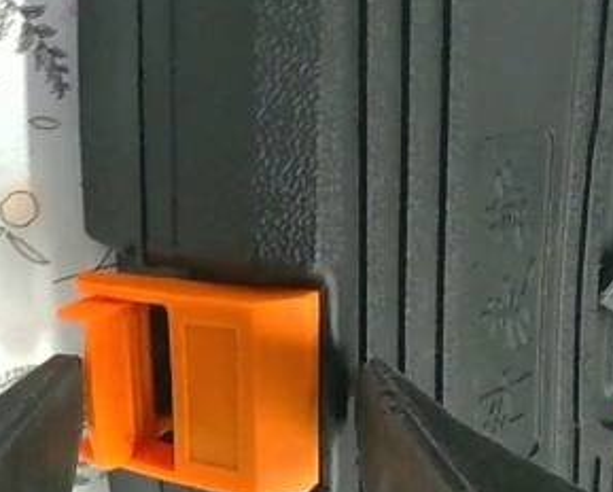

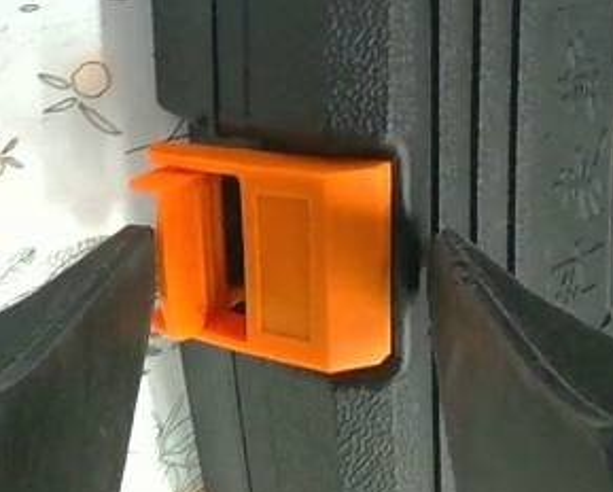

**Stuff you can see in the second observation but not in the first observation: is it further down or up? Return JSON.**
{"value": "down"}

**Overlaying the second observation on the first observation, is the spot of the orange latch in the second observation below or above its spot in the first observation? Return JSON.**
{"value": "above"}

